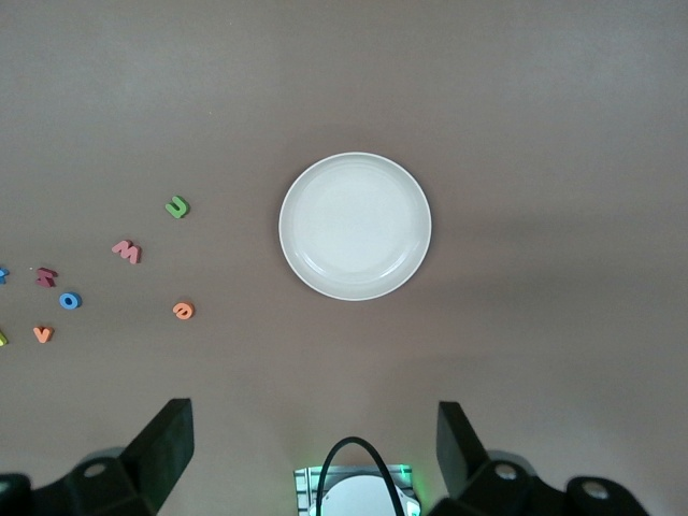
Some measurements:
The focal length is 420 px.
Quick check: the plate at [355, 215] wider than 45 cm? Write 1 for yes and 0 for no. 0
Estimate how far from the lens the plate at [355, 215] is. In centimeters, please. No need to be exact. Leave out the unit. 56
